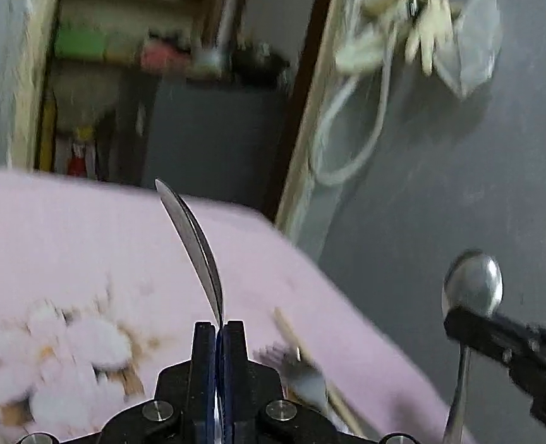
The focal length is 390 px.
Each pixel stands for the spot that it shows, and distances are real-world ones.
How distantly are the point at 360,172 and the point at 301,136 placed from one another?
0.611 feet

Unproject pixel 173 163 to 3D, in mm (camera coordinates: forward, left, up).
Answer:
(1222, 320, 192)

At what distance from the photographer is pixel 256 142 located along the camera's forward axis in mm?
1358

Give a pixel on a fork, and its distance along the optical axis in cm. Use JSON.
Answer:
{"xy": [300, 371], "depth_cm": 24.4}

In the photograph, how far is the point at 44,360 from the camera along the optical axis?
19.7 centimetres

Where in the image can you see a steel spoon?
(196, 245)

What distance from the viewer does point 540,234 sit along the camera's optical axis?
596 millimetres

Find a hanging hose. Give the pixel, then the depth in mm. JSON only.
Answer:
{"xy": [382, 107], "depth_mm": 872}

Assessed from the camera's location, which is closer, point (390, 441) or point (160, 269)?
point (390, 441)

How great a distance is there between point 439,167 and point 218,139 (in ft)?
2.432

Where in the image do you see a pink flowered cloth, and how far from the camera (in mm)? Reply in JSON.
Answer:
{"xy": [85, 219], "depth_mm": 370}

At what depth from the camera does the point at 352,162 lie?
1.038 meters

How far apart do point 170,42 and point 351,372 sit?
1.940 meters

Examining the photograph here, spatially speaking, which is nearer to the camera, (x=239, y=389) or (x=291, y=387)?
(x=239, y=389)

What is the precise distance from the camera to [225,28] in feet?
6.128

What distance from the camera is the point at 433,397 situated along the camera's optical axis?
269mm

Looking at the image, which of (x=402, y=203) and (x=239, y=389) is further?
(x=402, y=203)

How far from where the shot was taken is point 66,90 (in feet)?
5.730

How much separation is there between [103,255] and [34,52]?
568mm

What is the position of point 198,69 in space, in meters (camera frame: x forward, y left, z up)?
(1.358, 0.266, 0.572)

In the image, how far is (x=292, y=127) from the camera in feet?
3.517
